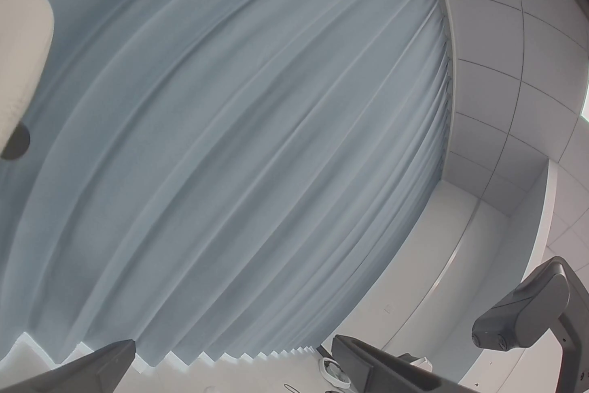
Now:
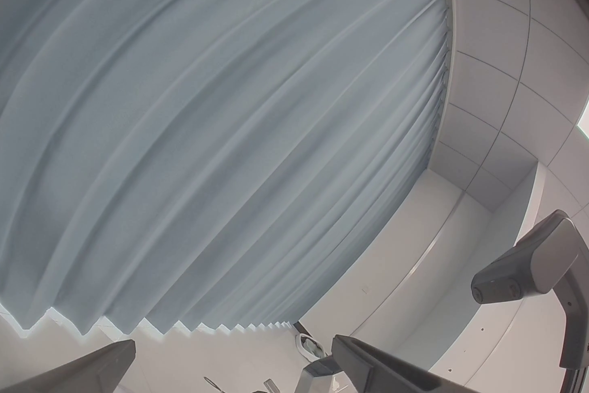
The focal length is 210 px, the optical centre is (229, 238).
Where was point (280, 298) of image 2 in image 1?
[301, 324]
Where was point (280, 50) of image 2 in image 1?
[289, 93]
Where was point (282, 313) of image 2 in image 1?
[305, 338]
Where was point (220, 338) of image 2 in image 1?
[243, 366]
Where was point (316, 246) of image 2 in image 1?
[335, 271]
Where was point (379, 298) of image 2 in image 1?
[402, 317]
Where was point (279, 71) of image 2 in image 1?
[291, 116]
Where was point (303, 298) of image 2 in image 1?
[325, 322]
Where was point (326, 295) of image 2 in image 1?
[349, 316]
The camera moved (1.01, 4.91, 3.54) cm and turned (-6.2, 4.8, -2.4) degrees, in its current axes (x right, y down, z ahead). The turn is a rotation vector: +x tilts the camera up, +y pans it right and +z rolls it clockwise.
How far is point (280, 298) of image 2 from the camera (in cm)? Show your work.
In image 1: (301, 324)
Lens distortion: too large to triangulate
Estimated depth ≈ 153.8 cm
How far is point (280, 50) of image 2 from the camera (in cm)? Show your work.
In image 1: (289, 93)
Lens distortion: too large to triangulate
Estimated depth ≈ 41.3 cm
